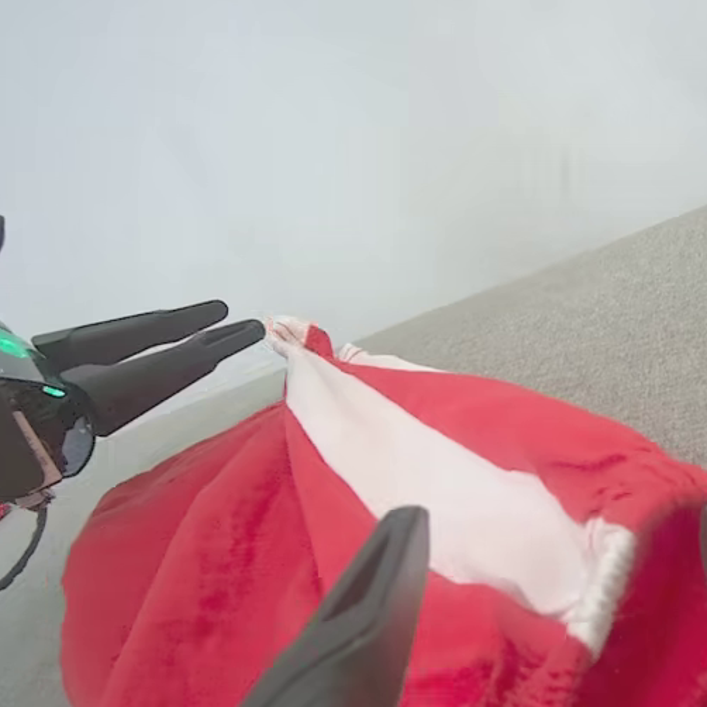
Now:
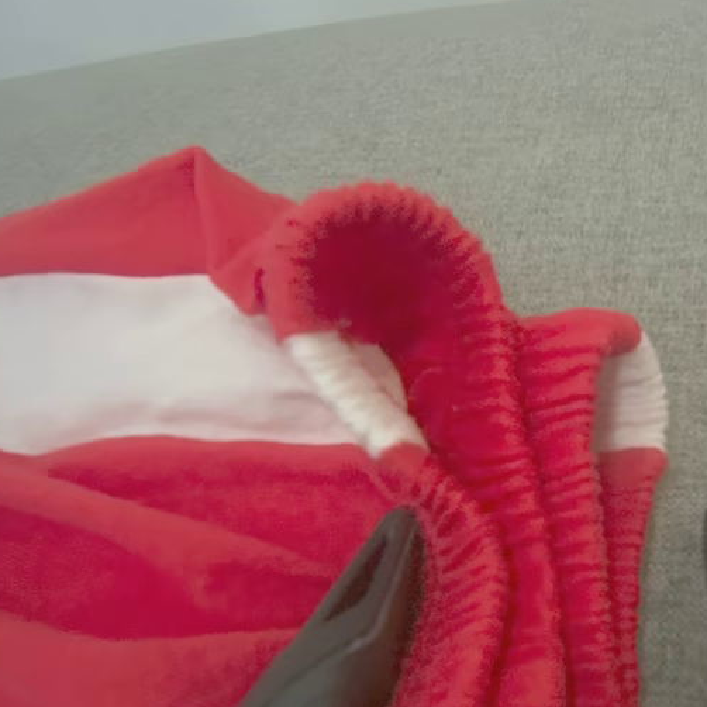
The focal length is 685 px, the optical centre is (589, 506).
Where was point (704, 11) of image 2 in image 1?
[623, 292]
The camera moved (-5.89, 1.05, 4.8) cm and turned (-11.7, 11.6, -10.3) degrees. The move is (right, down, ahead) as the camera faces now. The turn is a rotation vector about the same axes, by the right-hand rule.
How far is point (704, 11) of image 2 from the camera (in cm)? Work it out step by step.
In image 1: (623, 292)
Lens distortion: small
Corrected for the turn = (623, 292) rotated by (11.7, -11.6, 10.3) degrees = (536, 122)
Disparity in x = 536 - 704 = -168 px
Pixels from centre = 536 - 589 = -53 px
Depth = (focal length * move right - pixels from centre * move ahead) / disparity = (685 * (-5.89) - (-53) * 4.8) / (-168) = (-4034.65 - (-254.4)) / (-168) = -3780.25 / (-168) = 22.5 cm
